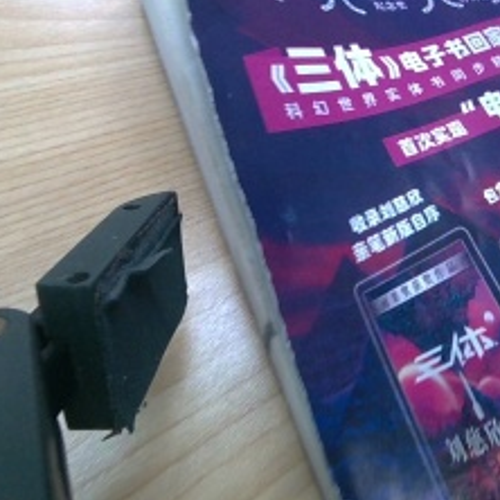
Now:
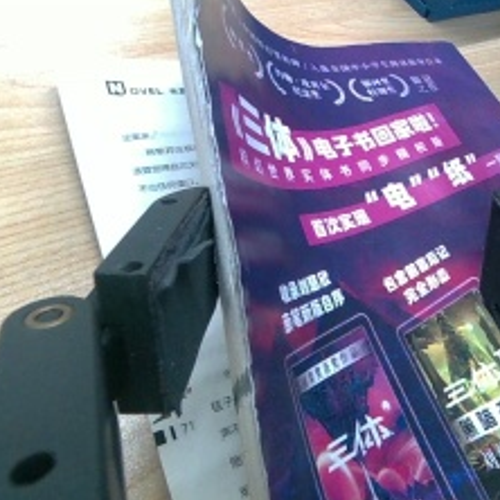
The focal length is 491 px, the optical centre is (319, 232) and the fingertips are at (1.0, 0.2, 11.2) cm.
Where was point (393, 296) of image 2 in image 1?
[494, 208]
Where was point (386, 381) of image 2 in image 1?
[489, 293]
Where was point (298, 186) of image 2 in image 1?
[381, 109]
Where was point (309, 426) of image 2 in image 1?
[389, 343]
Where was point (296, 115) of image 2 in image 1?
[378, 34]
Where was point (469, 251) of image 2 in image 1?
out of view
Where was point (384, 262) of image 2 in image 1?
[483, 174]
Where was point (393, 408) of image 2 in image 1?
[497, 319]
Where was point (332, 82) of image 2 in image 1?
out of view
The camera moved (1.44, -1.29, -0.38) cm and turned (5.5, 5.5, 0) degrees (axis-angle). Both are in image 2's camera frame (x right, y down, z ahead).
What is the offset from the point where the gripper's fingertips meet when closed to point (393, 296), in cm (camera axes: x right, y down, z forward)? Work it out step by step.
Same point in image 1: (494, 208)
Lens distortion: small
Without the rotation = (494, 208) rotated by (-5.5, -5.5, 0) degrees = (442, 255)
Shift in x = 442 - 393 = 49 px
Pixels from centre = 442 - 319 = 123 px
Depth = (focal length · move right - pixels from centre · move ahead) / shift = (491 · 1.44 - 123 · (-0.38)) / 49 = (707.04 - (-46.74)) / 49 = 753.78 / 49 = 15.4 cm
Right of the camera = (x - centre x) · depth / focal length = (393 - 319) · 15.4 / 491 = 2.3 cm
Down from the camera = (y - centre y) · depth / focal length = (296 - 232) · 15.4 / 491 = 2.0 cm
From the fingertips = (right, down, depth) - fingertips = (2.3, 2.0, 15.4) - (1.0, 0.2, 11.2) = (1.3, 1.8, 4.2) cm
Between the fingers? no
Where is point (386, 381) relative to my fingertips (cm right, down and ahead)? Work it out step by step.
Same point in image 1: (489, 293)
Lens distortion: small
Without the rotation = (489, 293) rotated by (-5.5, -5.5, 0) degrees = (440, 339)
Shift in x = 440 - 386 = 54 px
Pixels from centre = 440 - 319 = 121 px
Depth = (focal length · move right - pixels from centre · move ahead) / shift = (491 · 1.44 - 121 · (-0.38)) / 54 = (707.04 - (-45.98)) / 54 = 753.02 / 54 = 13.9 cm
Right of the camera = (x - centre x) · depth / focal length = (386 - 319) · 13.9 / 491 = 1.9 cm
Down from the camera = (y - centre y) · depth / focal length = (381 - 232) · 13.9 / 491 = 4.2 cm
From the fingertips = (right, down, depth) - fingertips = (1.9, 4.2, 13.9) - (1.0, 0.2, 11.2) = (0.9, 4.0, 2.7) cm
Between the fingers? no
